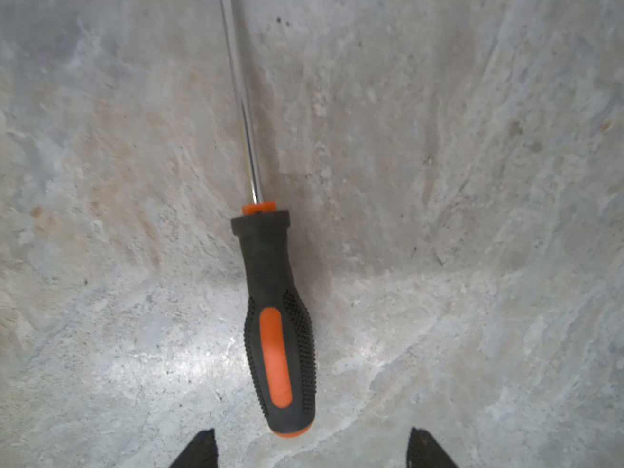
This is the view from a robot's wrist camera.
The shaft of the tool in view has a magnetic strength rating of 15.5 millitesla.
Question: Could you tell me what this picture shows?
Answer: A tool with a black and orange handle and a thin metal shaft, probably a screwdriver, lies on a mottled grey stone-like surface, with two dark gripper tips at the bottom edge.

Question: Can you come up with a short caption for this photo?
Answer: A lone hand tool rests on a mottled stone-like surface.

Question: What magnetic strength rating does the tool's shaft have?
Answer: 15.5 millitesla

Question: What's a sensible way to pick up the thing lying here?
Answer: Grip it around the thick textured handle rather than the thin metal shaft.

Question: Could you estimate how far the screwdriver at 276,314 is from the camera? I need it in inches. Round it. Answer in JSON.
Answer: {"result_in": 5}

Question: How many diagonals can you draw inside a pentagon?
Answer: A pentagon has five diagonals.

